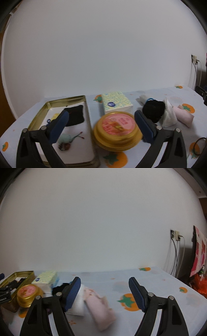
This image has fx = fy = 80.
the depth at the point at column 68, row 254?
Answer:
Approximately 41.6 centimeters.
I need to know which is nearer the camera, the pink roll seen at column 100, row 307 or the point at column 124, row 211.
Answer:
The pink roll seen at column 100, row 307 is closer to the camera.
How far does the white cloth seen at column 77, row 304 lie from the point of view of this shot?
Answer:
Close to 16.7 centimeters.
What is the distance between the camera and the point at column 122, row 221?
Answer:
About 39.9 centimeters.
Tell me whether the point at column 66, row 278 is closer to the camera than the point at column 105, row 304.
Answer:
Nope.
